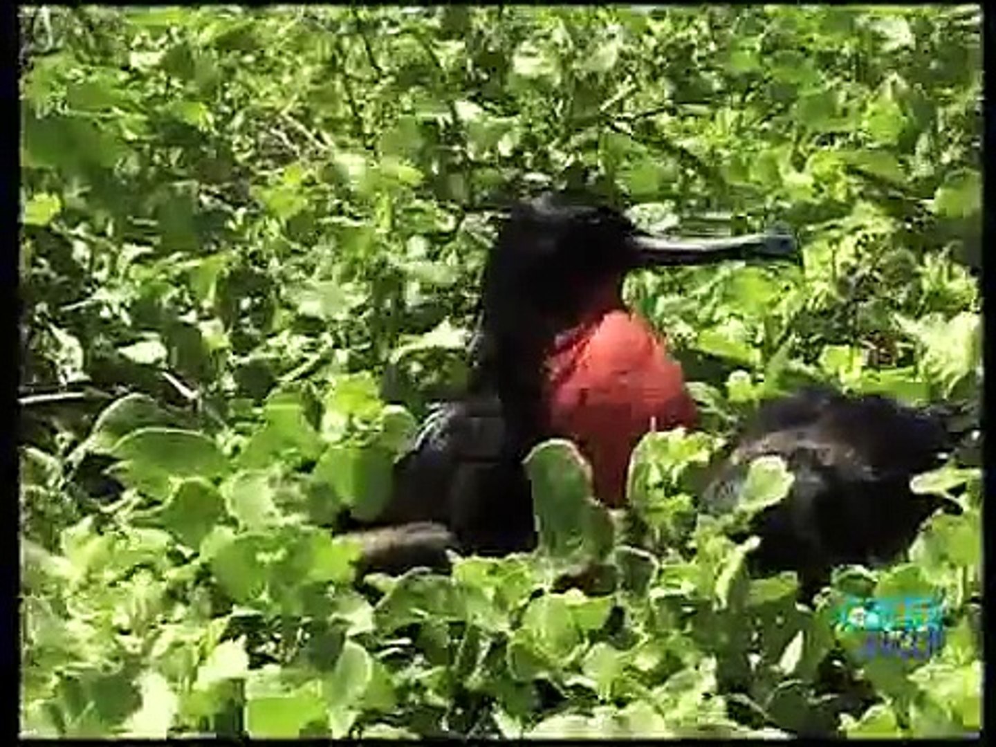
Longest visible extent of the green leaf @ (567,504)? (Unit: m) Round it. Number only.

0.08

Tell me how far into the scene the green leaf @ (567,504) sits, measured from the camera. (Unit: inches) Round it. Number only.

87

